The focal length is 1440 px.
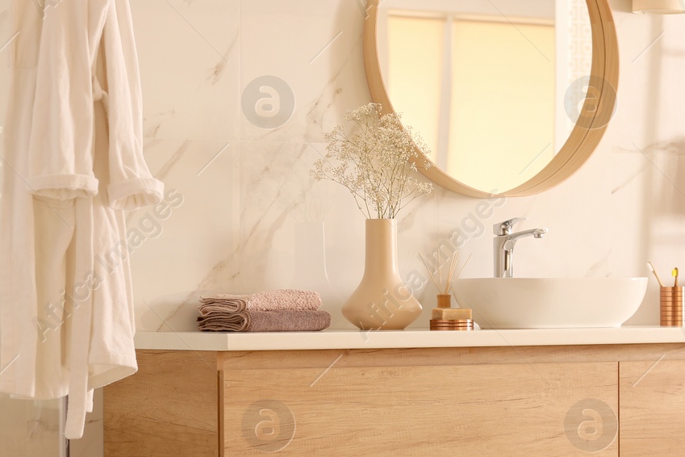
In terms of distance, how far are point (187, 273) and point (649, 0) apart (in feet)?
5.07

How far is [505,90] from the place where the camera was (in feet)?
12.8

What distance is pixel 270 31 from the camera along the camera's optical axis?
143 inches

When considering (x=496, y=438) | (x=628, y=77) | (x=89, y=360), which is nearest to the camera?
(x=89, y=360)

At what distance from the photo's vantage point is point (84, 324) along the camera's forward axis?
103 inches

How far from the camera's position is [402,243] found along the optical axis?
376cm

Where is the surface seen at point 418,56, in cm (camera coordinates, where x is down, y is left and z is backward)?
(-45, -20, -378)

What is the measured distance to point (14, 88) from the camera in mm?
2644

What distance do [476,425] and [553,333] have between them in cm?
28

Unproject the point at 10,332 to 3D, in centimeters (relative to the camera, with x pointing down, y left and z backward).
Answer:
(19, 59, -260)

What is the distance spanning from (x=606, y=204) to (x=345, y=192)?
80 centimetres

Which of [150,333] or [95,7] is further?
[150,333]

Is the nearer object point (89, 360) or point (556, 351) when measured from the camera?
point (89, 360)

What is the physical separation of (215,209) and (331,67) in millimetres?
491

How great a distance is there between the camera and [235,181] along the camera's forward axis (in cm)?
357

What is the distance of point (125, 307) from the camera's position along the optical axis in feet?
8.77

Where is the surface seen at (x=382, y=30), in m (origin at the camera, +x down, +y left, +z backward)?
(-0.51, -0.10, -3.74)

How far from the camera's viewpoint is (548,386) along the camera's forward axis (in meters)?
3.28

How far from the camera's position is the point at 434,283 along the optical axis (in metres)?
3.78

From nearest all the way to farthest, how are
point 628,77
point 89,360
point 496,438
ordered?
point 89,360
point 496,438
point 628,77

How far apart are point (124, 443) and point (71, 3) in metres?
1.11

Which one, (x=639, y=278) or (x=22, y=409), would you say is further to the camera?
(x=639, y=278)

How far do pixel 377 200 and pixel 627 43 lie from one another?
101cm
